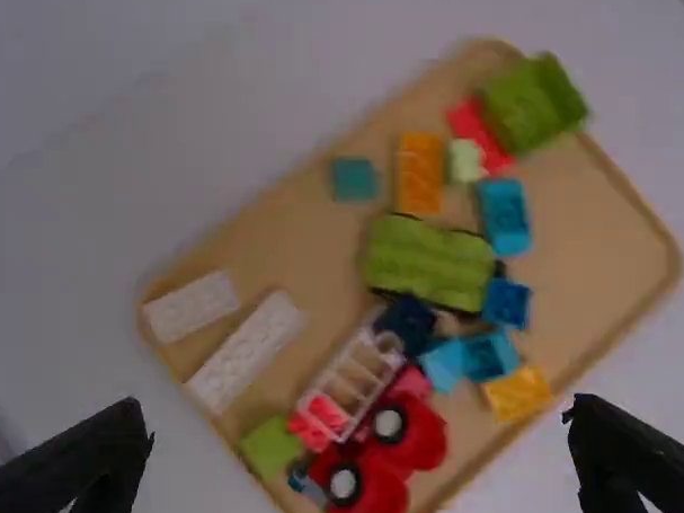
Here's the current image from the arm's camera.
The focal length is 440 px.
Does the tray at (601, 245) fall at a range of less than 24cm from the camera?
No
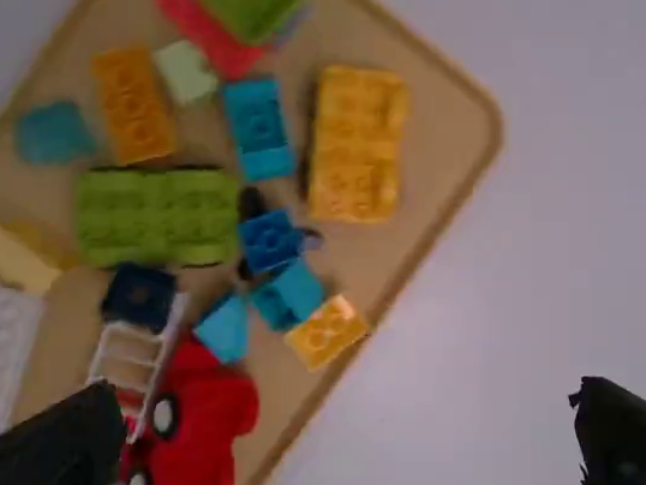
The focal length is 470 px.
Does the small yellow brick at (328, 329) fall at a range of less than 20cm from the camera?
No
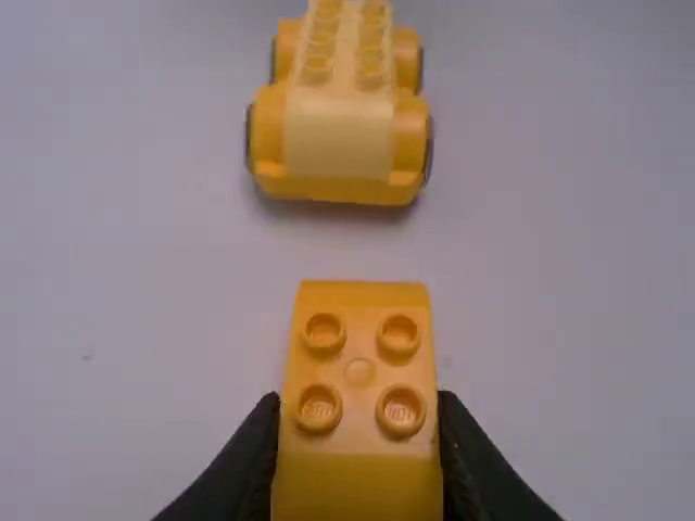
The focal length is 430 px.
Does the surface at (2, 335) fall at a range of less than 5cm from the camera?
No
